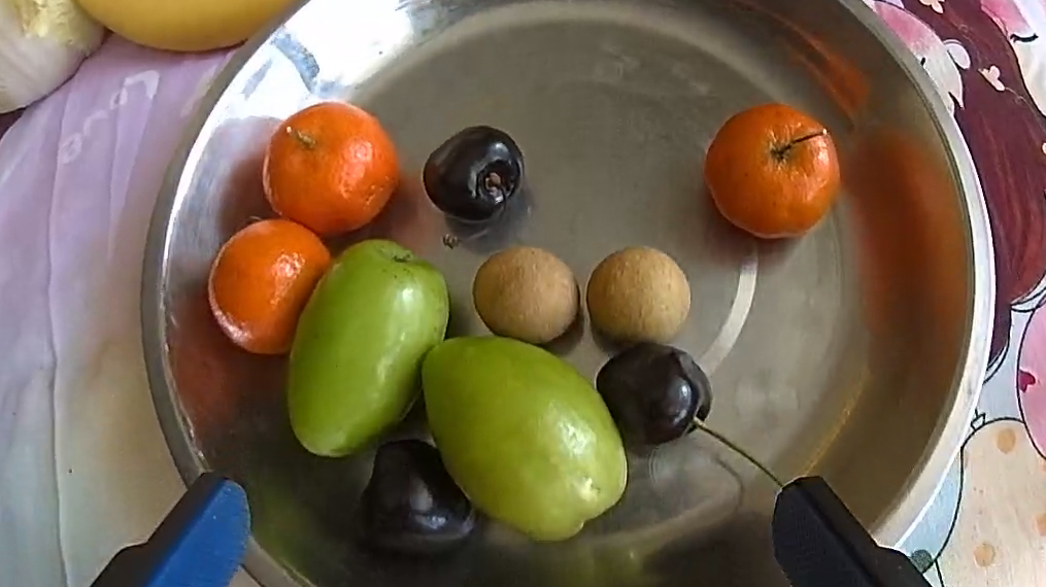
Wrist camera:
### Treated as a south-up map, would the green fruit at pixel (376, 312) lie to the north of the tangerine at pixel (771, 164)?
yes

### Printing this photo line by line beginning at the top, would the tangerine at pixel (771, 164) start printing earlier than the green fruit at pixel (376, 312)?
yes

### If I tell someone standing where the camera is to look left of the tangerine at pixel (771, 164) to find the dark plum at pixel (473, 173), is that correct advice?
yes

